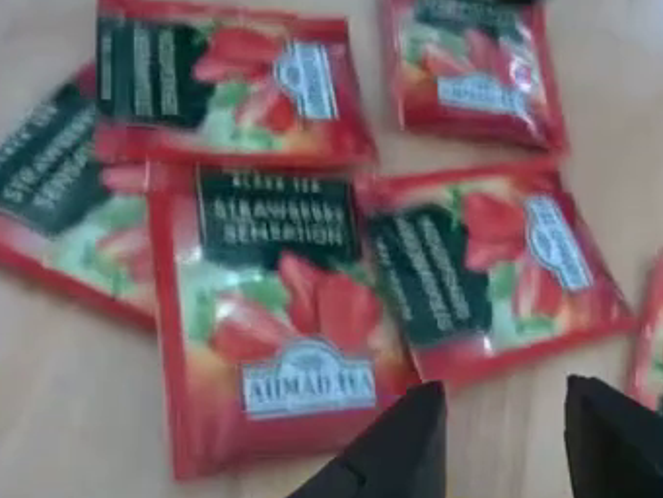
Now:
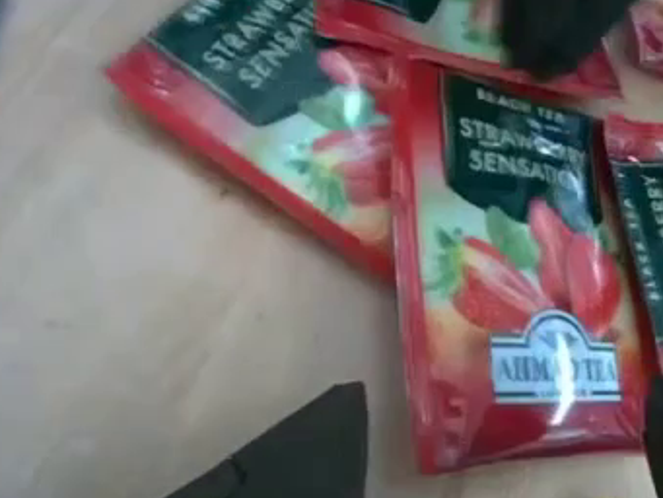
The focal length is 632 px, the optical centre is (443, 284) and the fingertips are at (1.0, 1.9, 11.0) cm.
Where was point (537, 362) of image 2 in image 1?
[289, 383]
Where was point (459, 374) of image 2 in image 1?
[215, 401]
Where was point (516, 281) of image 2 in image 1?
[267, 322]
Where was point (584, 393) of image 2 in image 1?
[337, 403]
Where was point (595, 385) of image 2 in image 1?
[349, 395]
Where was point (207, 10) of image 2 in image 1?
[5, 158]
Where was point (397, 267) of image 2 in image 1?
[159, 326]
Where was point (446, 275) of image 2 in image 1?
[203, 326]
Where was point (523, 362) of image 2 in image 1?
[275, 385]
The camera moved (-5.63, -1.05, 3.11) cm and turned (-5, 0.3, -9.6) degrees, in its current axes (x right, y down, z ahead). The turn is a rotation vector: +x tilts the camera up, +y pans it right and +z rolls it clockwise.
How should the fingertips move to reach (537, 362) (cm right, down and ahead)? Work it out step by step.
Match in image 1: (289, 383)
Lens distortion: small
Corrected for the turn = (289, 383) rotated by (5, -0.3, 9.6) degrees = (277, 300)
Shift in x = 277 - 537 = -260 px
Pixels from centre = 277 - 443 = -166 px
Depth = (focal length * move right - pixels from centre * move ahead) / shift = (632 * (-5.63) - (-166) * 3.11) / (-260) = (-3558.16 - (-516.26)) / (-260) = -3041.9 / (-260) = 11.7 cm
Right of the camera = (x - centre x) * depth / focal length = (537 - 443) * 11.7 / 632 = 1.7 cm
Down from the camera = (y - centre y) * depth / focal length = (362 - 284) * 11.7 / 632 = 1.4 cm
From the fingertips = (right, down, depth) - fingertips = (1.7, 1.4, 11.7) - (1.0, 1.9, 11.0) = (0.7, -0.5, 0.7) cm
Would closing now pinch that exact spot? maybe
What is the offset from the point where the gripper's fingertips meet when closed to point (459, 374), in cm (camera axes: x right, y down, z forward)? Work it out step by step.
Match in image 1: (215, 401)
Lens distortion: small
Corrected for the turn = (215, 401) rotated by (5, -0.3, 9.6) degrees = (202, 306)
Shift in x = 202 - 459 = -257 px
Pixels from centre = 202 - 443 = -241 px
Depth = (focal length * move right - pixels from centre * move ahead) / shift = (632 * (-5.63) - (-241) * 3.11) / (-257) = (-3558.16 - (-749.51)) / (-257) = -2808.65 / (-257) = 10.9 cm
Right of the camera = (x - centre x) * depth / focal length = (459 - 443) * 10.9 / 632 = 0.3 cm
Down from the camera = (y - centre y) * depth / focal length = (374 - 284) * 10.9 / 632 = 1.6 cm
From the fingertips = (right, down, depth) - fingertips = (0.3, 1.6, 10.9) - (1.0, 1.9, 11.0) = (-0.7, -0.3, -0.1) cm
Would closing now pinch that exact spot? yes
